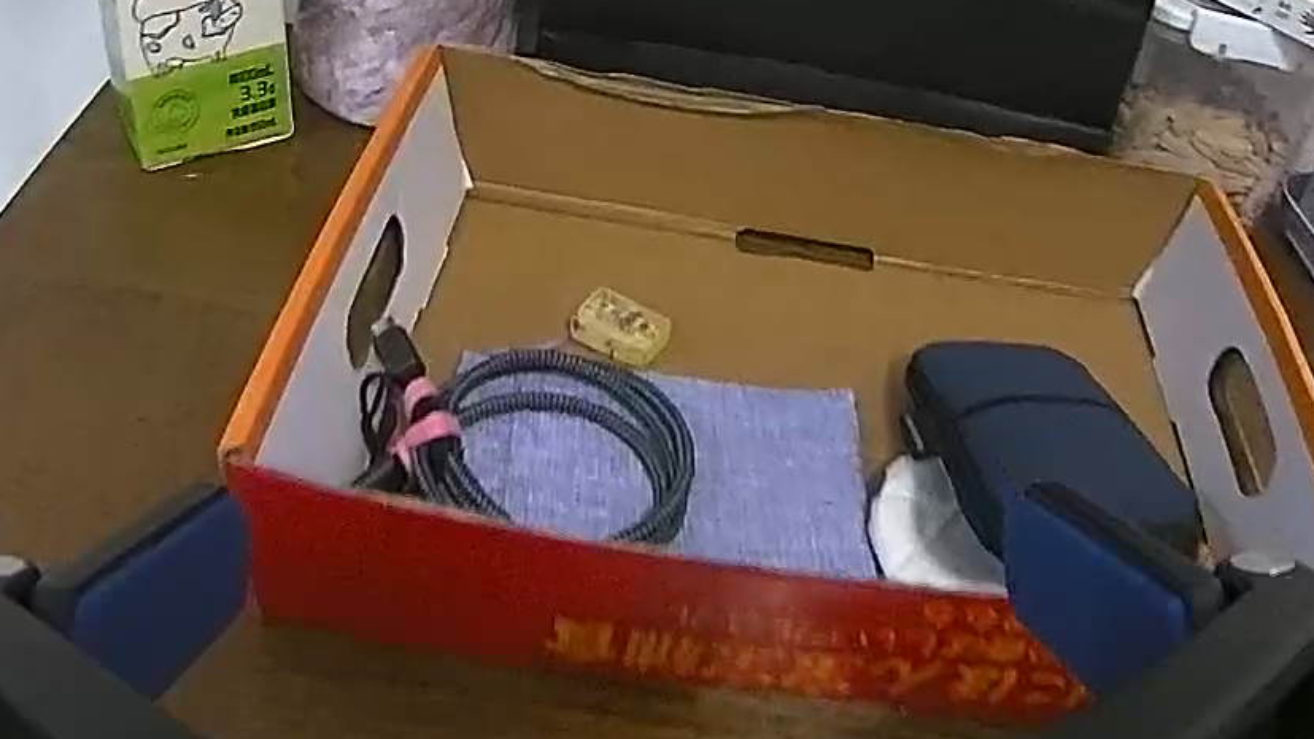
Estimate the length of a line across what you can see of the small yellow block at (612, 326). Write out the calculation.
True size ≈ 3.6 cm
Edge pixels: (575, 308), (663, 352)
Size in pixels = √((663 − 575)² + (352 − 308)²) = 98 px
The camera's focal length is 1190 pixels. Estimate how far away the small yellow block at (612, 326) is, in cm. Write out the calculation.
Depth = focal length × true size / size in pixels = 1190 × 3.6 / 98 = 43.7 cm
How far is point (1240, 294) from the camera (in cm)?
41.0
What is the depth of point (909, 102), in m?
0.502
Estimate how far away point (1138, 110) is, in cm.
51.2
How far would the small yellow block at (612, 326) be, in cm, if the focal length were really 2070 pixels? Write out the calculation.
Depth = focal length × true size / size in pixels = 2070 × 3.6 / 98 = 76.0 cm
